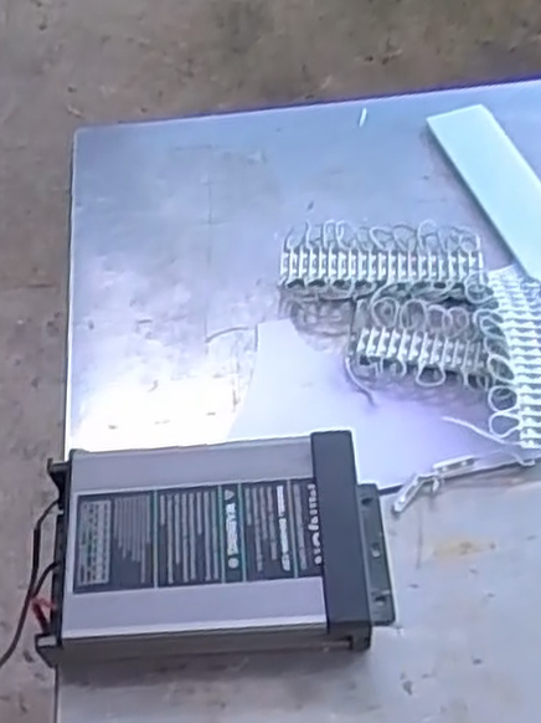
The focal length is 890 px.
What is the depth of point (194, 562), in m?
0.47
